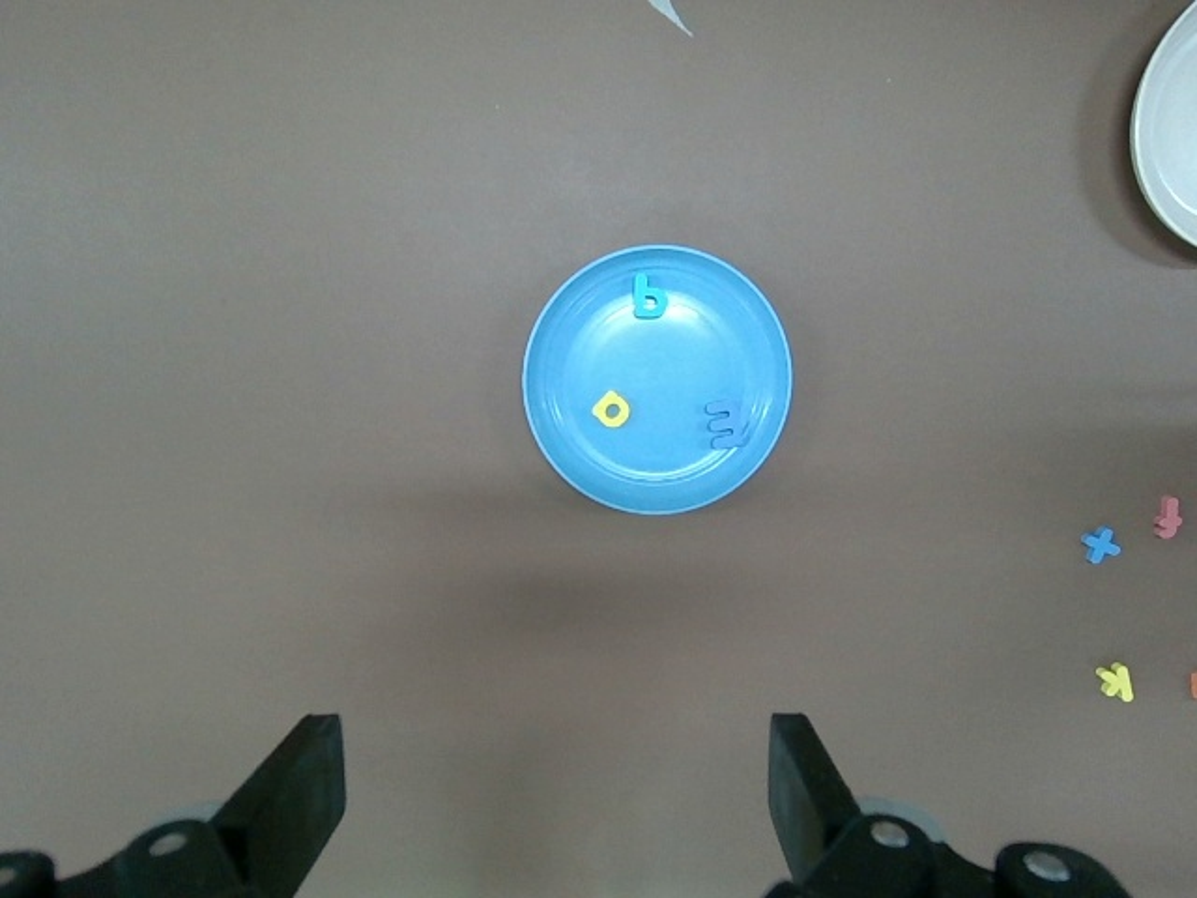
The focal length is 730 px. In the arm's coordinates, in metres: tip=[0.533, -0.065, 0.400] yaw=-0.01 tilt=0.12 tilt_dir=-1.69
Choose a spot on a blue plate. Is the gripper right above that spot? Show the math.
Blue plate: pixel (659, 378)
Where the gripper would land: (597, 433)
Error right in the picture ~ 0.048 m
Error up in the picture ~ 0.040 m
Picture right, in the arm's axes = (cos(yaw), sin(yaw)) = (cos(-0.01), sin(-0.01)) = (1.000, -0.010)
Picture up, in the arm's axes = (-sin(yaw), cos(yaw)) = (0.010, 1.000)
Move = error right * picture right + error up * picture up = 0.048 * (1.000, -0.010) + 0.040 * (0.010, 1.000) = (0.048, 0.040) m
Target = tip + move = (0.533, -0.065) + (0.048, 0.040) = (0.581, -0.025) m
Length of the move = sqrt(0.048**2 + 0.040**2) = 0.062 m
Lined up (within 0.02 m)? 0.062 >= 0.02, so no
